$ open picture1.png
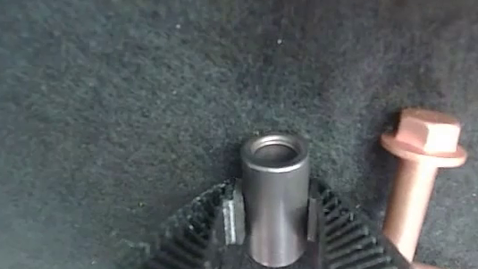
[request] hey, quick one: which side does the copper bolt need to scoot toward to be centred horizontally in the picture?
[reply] Left
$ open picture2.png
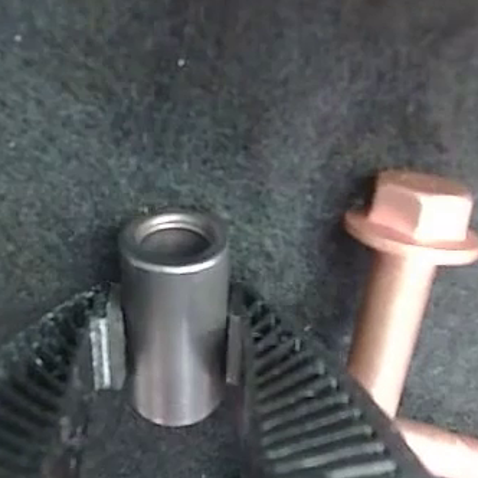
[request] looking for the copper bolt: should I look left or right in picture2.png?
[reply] Right
